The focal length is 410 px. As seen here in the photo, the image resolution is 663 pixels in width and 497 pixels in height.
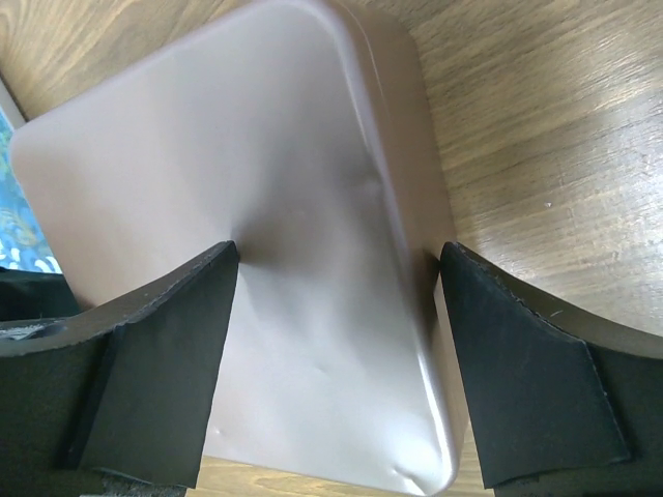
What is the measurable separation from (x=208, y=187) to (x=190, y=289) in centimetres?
5.2

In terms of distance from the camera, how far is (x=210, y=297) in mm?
116

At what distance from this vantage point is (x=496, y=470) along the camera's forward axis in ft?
0.316

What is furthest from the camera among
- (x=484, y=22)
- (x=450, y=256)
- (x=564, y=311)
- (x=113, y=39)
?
(x=113, y=39)

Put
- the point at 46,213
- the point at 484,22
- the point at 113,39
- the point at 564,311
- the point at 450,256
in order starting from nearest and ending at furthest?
the point at 564,311 < the point at 450,256 < the point at 484,22 < the point at 46,213 < the point at 113,39

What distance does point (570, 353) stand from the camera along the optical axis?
67 mm

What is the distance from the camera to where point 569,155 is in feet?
0.495

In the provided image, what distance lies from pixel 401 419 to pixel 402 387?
0.013 metres

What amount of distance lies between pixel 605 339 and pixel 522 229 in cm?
10.7

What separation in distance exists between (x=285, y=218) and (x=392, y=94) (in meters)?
0.052

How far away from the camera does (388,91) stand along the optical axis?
12.5 centimetres

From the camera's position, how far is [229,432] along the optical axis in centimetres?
18.1

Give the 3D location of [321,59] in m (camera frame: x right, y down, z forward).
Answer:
(-0.004, -0.053, 0.111)

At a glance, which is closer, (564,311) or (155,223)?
(564,311)

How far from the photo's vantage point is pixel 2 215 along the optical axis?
1.055ft

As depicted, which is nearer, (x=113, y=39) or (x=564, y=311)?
(x=564, y=311)

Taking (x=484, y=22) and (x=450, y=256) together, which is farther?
(x=484, y=22)

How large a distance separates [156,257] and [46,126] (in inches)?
2.88

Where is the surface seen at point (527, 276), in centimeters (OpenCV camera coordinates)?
(8.1, 1.1, 17.1)

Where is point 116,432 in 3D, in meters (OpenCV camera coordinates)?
(-0.039, 0.032, 0.072)

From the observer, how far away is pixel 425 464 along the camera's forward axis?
0.455 ft

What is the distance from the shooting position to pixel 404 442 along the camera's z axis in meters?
0.139

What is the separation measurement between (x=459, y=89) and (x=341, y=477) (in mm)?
160
